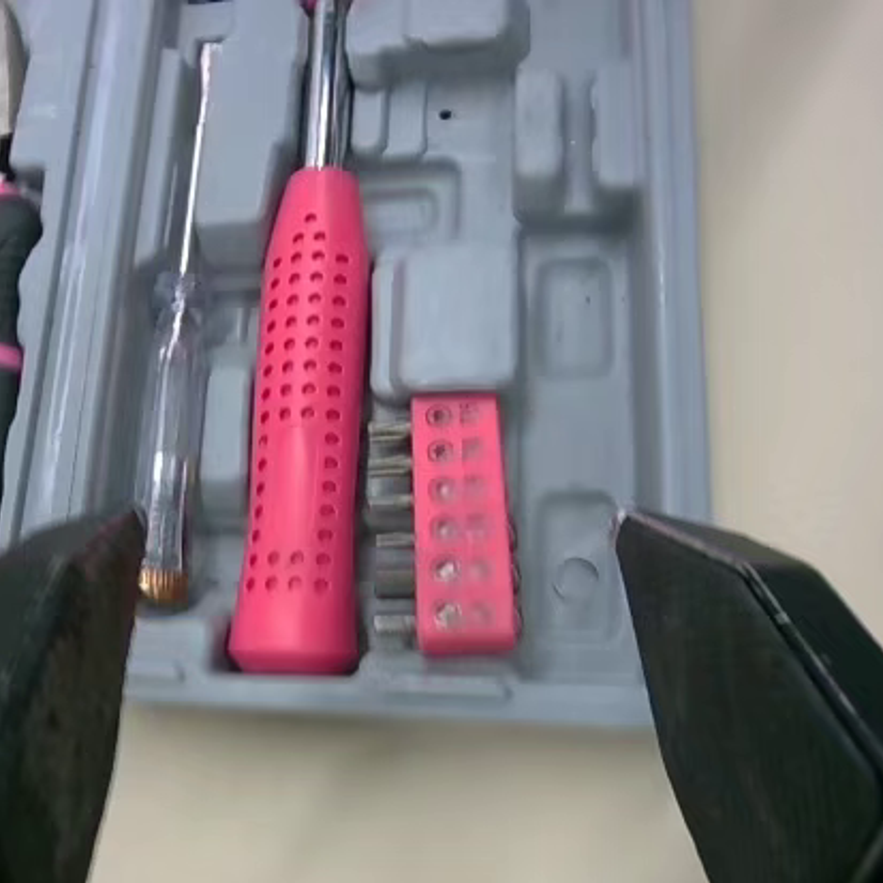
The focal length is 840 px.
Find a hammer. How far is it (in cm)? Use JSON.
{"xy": [304, 405], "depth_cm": 15.9}
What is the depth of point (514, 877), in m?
0.148
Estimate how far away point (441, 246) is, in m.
0.164
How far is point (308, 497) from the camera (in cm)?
15.5
